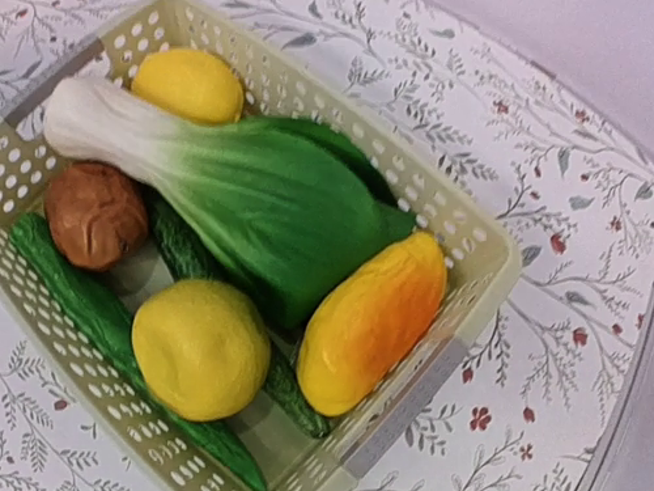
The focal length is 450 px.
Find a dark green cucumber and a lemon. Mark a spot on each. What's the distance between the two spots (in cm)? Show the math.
Dark green cucumber: at (96, 310), depth ≈ 24.8 cm
Lemon: at (200, 337), depth ≈ 19.7 cm
Gap across the image ≈ 7.9 cm
Depth gap = 24.8 − 19.7 = 5.1 cm
Straight-line distance = √(gap across the image² + depth gap²) = √(7.9² + 5.1²) = 9.4 cm
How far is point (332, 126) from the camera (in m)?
0.25
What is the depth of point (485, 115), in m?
0.33
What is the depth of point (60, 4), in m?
0.34
